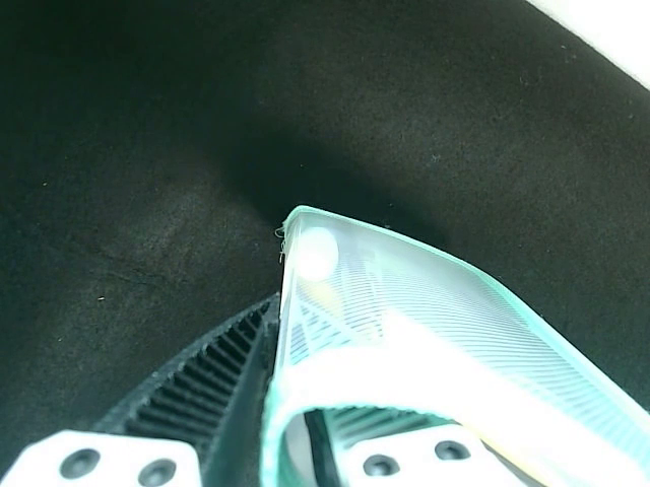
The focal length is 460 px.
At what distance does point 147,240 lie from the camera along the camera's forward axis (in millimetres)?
198

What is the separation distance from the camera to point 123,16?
186mm

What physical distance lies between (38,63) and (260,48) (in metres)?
0.089

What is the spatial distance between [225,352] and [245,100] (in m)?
0.125

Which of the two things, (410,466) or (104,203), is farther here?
(104,203)

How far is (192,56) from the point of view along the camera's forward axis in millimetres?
191

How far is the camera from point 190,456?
7.2 centimetres

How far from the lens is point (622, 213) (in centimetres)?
21.9

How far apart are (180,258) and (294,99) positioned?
0.085 metres

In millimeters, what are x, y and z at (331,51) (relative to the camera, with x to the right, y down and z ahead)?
(3, -81, 197)

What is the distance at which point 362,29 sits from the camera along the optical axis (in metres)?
0.198

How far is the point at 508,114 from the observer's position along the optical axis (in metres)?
0.208

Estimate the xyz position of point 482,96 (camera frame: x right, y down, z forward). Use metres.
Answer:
(0.070, -0.064, 0.206)

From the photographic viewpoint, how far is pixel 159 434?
0.079 m

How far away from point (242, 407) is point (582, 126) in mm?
200

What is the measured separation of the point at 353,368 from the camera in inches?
3.79

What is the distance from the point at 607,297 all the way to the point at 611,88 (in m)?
0.099

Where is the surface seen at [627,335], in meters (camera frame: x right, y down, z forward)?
(0.150, 0.047, 0.228)

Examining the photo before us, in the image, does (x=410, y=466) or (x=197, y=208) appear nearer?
(x=410, y=466)

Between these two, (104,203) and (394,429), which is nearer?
(394,429)

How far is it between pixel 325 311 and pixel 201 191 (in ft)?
0.340
